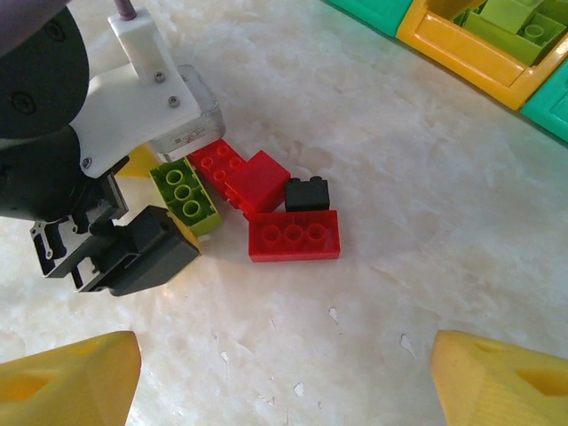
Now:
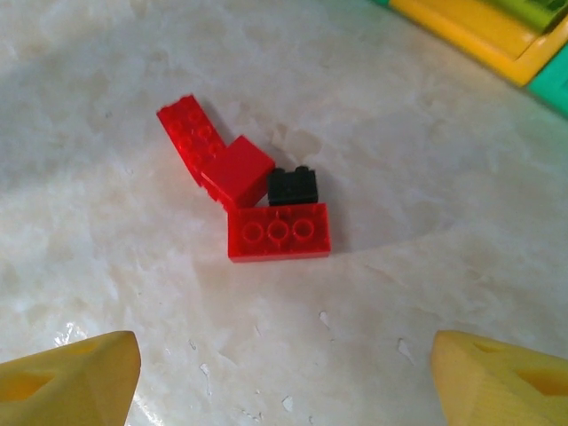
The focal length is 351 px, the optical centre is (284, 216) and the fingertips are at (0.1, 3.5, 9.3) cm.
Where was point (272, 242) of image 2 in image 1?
[288, 244]
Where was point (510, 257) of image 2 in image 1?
[505, 264]
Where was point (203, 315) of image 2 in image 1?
[224, 308]
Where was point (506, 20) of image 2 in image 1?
[497, 54]
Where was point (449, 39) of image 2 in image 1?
[449, 68]
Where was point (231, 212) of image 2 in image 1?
[251, 216]
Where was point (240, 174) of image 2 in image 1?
[261, 183]
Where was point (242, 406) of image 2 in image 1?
[258, 390]
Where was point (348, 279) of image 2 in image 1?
[355, 278]
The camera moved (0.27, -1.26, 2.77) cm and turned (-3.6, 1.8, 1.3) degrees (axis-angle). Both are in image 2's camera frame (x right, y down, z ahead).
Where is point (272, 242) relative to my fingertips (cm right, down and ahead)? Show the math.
Same point in image 1: (288, 244)
Lens distortion: small
Without the rotation = (288, 244) rotated by (3.6, -1.8, -1.3) degrees = (277, 222)
Disparity in y = 222 - 242 = -20 px
Pixels from centre = 222 - 216 = 6 px
Depth = (focal length * move down - pixels from centre * move ahead) / disparity = (351 * (-1.26) - 6 * 2.77) / (-20) = (-442.26 - 16.62) / (-20) = -458.88 / (-20) = 22.9 cm
Right of the camera = (x - centre x) * depth / focal length = (272 - 284) * 22.9 / 351 = -0.8 cm
Down from the camera = (y - centre y) * depth / focal length = (242 - 216) * 22.9 / 351 = 1.7 cm
From the fingertips = (right, down, depth) - fingertips = (-0.8, 1.7, 22.9) - (0.1, 3.5, 9.3) = (-0.9, -1.8, 13.6) cm
Between the fingers? no
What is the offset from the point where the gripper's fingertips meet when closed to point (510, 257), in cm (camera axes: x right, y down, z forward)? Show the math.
Same point in image 1: (505, 264)
Lens distortion: small
Without the rotation = (505, 264) rotated by (3.6, -1.8, -1.3) degrees = (489, 236)
Disparity in x = 489 - 510 = -21 px
Pixels from centre = 489 - 284 = 205 px
Depth = (focal length * move right - pixels from centre * move ahead) / disparity = (351 * 0.27 - 205 * 2.77) / (-21) = (94.77 - 567.85) / (-21) = -473.08 / (-21) = 22.5 cm
Right of the camera ~ 14.7 cm
Down from the camera ~ 2.7 cm
From the fingertips = (right, down, depth) - fingertips = (14.7, 2.7, 22.5) - (0.1, 3.5, 9.3) = (14.6, -0.8, 13.2) cm
Between the fingers? no
